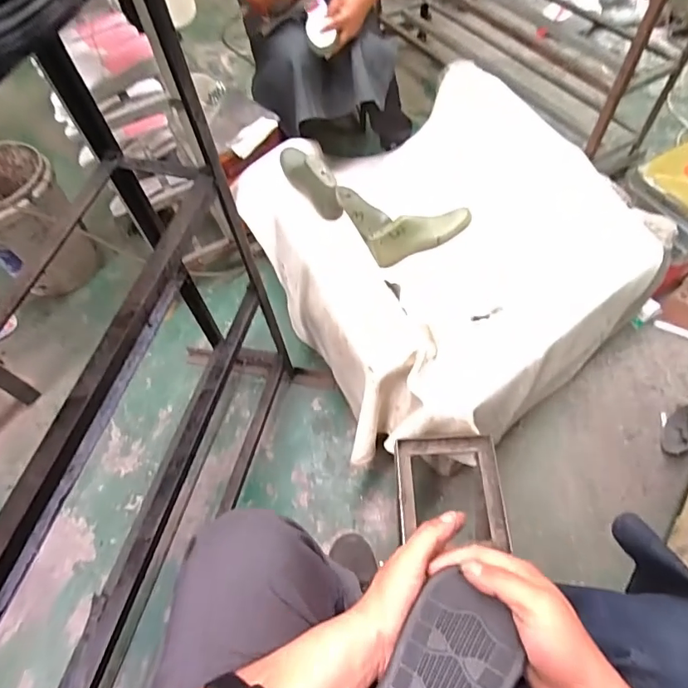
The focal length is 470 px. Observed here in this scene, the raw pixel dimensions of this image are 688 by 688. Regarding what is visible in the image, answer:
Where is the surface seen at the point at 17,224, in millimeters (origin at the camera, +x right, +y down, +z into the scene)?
(-940, -343, 1347)

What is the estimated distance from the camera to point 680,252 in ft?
3.750

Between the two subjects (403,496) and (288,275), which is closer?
(403,496)

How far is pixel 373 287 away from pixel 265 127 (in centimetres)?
71.0

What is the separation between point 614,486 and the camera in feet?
3.584

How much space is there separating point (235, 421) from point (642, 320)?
3.813ft

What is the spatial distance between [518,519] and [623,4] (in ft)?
7.509

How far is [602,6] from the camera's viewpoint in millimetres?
2058

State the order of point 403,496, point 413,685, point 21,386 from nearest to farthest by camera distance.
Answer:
point 413,685
point 403,496
point 21,386

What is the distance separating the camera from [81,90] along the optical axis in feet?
2.275

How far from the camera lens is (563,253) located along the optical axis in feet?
3.603

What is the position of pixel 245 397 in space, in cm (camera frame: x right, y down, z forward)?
(-27.5, 14.9, 129.2)

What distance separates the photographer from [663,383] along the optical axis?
1.233m

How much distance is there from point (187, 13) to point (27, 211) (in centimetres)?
74.0

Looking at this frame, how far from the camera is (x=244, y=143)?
1.374 m

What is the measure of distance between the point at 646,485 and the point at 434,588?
97.8 cm

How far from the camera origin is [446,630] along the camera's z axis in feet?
1.187

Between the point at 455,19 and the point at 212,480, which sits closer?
the point at 212,480

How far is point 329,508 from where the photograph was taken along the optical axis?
112.0 cm

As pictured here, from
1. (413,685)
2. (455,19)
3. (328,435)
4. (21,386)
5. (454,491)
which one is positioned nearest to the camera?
(413,685)

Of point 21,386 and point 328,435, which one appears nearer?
point 328,435

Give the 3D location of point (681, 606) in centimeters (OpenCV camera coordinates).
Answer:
(26.5, 20.6, 36.2)

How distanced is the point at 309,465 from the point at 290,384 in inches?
9.81
